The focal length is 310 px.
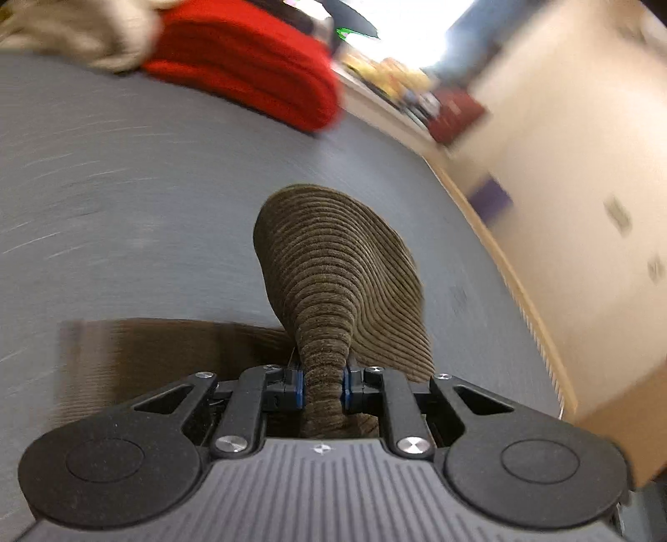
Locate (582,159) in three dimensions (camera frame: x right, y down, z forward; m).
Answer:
(1.557, -0.747, 1.315)

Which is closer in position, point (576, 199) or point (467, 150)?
point (576, 199)

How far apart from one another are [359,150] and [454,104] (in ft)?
3.554

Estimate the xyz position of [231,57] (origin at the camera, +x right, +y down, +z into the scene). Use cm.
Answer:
(-23.4, -54.7, 59.4)

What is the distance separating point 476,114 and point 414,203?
41.39 inches

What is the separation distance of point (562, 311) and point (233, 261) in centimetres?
184.7

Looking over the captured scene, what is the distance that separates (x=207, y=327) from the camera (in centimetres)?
28.5

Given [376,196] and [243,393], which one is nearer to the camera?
[243,393]

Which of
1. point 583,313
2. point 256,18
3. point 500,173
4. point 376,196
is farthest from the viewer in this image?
point 500,173

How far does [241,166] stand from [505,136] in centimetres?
195.4

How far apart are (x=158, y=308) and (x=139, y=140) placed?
319 mm

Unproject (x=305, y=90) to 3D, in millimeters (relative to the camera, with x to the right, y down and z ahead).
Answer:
(-57, -505, 713)

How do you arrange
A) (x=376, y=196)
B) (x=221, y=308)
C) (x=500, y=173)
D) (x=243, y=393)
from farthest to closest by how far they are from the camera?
(x=500, y=173) > (x=376, y=196) > (x=221, y=308) > (x=243, y=393)

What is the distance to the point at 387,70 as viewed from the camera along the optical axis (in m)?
1.474

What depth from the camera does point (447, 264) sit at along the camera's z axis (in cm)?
82.4

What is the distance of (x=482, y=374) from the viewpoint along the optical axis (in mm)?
562

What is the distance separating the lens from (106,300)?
0.245m

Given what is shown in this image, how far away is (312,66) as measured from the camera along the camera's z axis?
0.661 m

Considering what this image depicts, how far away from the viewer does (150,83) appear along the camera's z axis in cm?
53.4

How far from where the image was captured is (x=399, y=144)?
1559mm

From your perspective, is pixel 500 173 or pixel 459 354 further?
pixel 500 173

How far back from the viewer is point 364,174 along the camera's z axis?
0.882 meters

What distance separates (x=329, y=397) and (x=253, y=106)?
0.823 metres
